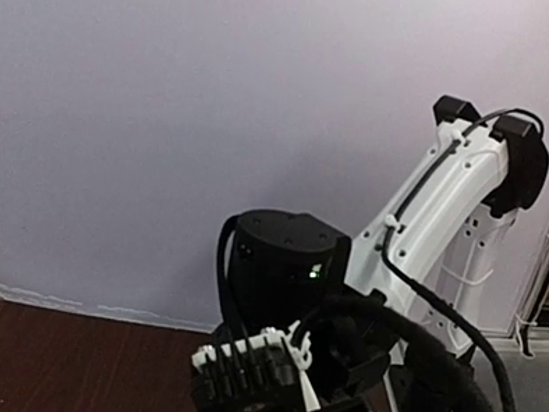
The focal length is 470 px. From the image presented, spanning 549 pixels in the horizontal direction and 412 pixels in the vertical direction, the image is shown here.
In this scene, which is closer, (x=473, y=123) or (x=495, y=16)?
(x=473, y=123)

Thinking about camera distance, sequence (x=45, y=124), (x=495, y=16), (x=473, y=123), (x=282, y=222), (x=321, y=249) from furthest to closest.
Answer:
(x=45, y=124) > (x=495, y=16) > (x=473, y=123) > (x=282, y=222) > (x=321, y=249)

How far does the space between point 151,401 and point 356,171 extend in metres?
0.437

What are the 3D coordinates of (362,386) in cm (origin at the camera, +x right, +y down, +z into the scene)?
(5.7, 12.0, 29.3)

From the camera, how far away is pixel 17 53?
2.095ft

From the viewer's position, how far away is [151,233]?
73.4cm

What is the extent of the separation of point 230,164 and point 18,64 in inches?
14.90

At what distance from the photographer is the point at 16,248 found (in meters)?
0.758

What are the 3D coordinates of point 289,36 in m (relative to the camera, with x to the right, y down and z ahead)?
(0.016, -0.234, 0.621)

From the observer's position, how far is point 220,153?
2.247 ft

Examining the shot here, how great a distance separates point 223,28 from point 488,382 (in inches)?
26.46

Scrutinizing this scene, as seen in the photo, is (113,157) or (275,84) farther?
(113,157)

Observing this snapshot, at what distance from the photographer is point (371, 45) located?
61.9cm

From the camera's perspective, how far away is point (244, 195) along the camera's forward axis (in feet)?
2.317

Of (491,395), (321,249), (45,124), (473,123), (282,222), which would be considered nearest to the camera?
(321,249)

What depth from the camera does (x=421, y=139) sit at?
66.2cm

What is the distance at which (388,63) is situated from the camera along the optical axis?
62.7 cm

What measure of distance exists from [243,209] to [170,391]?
0.289 m

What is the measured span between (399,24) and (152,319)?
600 mm

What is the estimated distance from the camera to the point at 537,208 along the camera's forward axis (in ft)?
2.273

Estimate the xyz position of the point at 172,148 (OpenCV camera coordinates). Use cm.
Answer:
(-15.3, -8.6, 68.5)

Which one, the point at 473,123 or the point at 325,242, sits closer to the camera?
the point at 325,242

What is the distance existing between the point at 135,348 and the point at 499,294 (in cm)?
61.9
